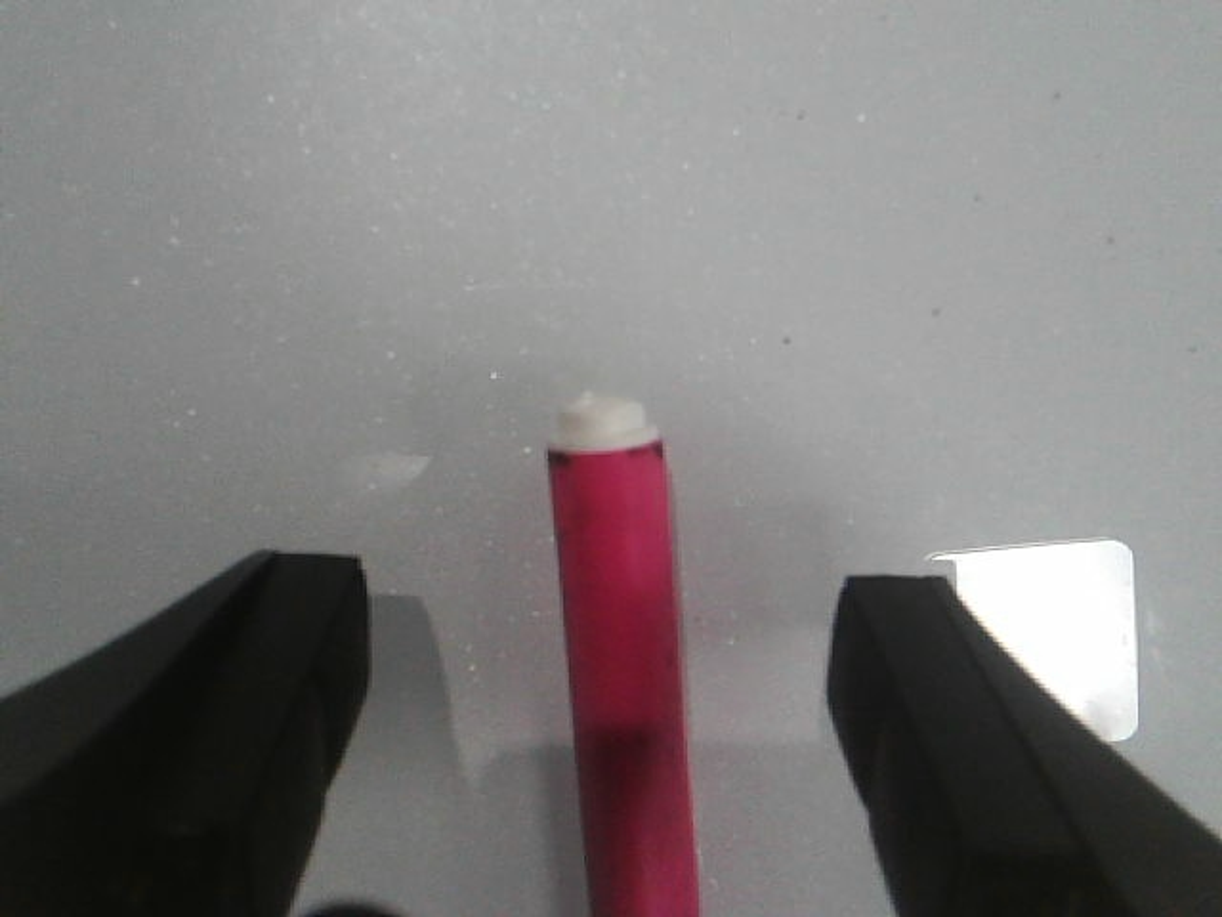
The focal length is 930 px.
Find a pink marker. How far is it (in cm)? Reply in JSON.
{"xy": [615, 648], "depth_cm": 12.2}
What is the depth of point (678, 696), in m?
0.126
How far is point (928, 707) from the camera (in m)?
0.085
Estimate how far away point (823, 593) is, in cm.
13.3
